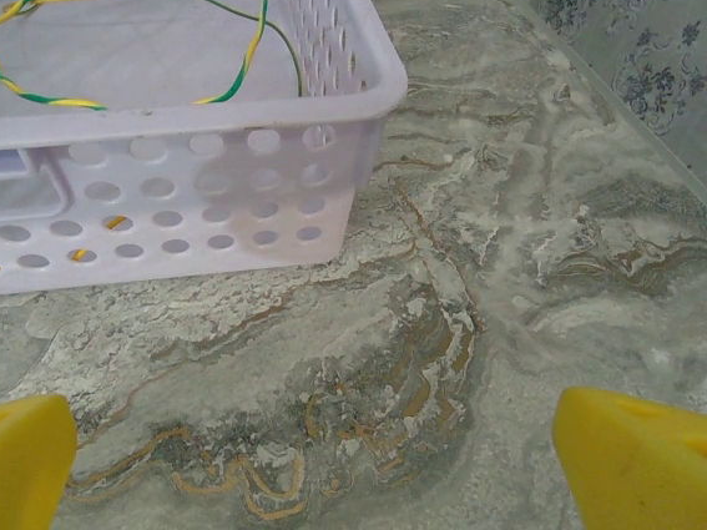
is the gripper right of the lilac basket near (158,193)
yes
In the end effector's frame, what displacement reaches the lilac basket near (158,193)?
4.2 cm to the left / 2.5 cm up / 5.4 cm forward
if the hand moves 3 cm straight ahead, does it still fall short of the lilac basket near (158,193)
yes
